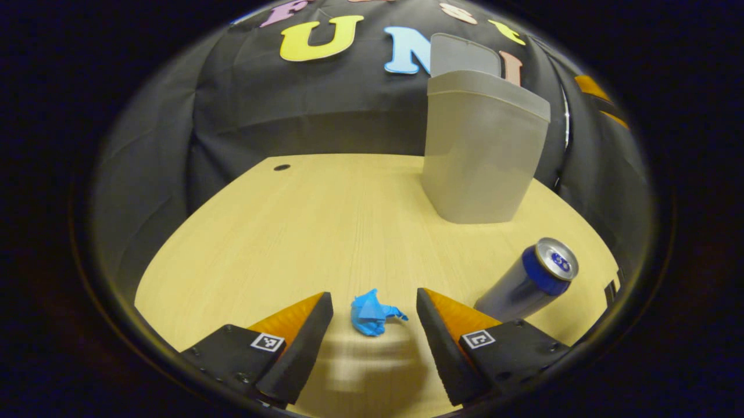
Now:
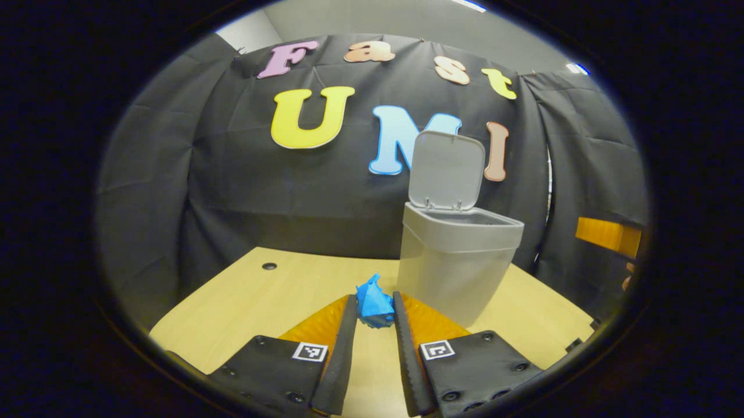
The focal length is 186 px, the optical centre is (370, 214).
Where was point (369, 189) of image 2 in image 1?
[386, 85]
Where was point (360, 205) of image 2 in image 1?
[377, 104]
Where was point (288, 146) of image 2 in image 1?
[298, 59]
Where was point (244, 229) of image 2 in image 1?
[253, 142]
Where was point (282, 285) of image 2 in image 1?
[296, 181]
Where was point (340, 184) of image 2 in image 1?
[356, 84]
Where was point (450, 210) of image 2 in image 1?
hidden
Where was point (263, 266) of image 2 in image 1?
[274, 168]
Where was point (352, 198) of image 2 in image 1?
[369, 97]
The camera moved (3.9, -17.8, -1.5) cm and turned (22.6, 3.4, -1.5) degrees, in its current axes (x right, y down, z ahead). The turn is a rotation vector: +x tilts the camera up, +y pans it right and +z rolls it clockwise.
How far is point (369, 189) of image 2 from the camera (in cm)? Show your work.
Same point in image 1: (386, 85)
Lens distortion: too large to triangulate
Depth ≈ 74.7 cm
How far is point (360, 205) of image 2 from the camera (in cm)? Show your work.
Same point in image 1: (377, 104)
Lens distortion: too large to triangulate
Depth ≈ 76.5 cm
